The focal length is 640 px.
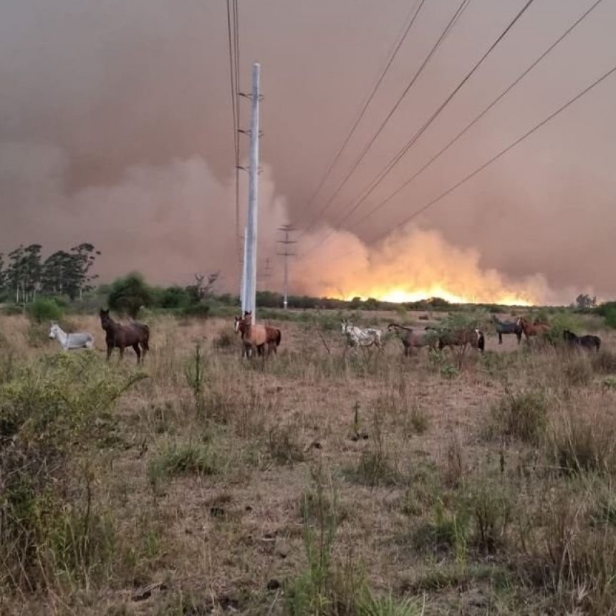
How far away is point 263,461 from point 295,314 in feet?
176

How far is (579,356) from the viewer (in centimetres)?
1695

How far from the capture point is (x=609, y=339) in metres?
32.9

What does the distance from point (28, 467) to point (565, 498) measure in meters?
3.84

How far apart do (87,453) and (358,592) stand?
2114 millimetres

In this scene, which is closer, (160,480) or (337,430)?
(160,480)

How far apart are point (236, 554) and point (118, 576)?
81cm

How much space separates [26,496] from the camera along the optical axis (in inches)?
158

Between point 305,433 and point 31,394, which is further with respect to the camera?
point 305,433

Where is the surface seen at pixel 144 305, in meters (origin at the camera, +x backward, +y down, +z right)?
(-54.03, -0.21, -13.88)

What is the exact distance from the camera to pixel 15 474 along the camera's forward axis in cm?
404

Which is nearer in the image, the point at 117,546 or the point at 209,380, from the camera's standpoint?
the point at 117,546

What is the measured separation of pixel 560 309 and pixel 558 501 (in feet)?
239

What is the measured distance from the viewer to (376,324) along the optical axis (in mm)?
42062

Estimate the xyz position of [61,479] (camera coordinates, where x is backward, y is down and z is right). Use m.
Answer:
(-4.25, 1.14, -1.64)

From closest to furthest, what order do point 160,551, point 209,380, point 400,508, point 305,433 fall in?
point 160,551 → point 400,508 → point 305,433 → point 209,380

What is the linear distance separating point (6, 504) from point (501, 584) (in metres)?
3.05

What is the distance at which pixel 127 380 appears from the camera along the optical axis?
17.9 ft

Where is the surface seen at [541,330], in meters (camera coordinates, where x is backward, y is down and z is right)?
(-29.81, 1.06, 10.91)

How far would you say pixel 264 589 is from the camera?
381cm

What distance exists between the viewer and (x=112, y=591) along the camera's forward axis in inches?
147

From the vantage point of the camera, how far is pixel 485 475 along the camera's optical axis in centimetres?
588

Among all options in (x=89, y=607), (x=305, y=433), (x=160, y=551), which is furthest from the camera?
(x=305, y=433)
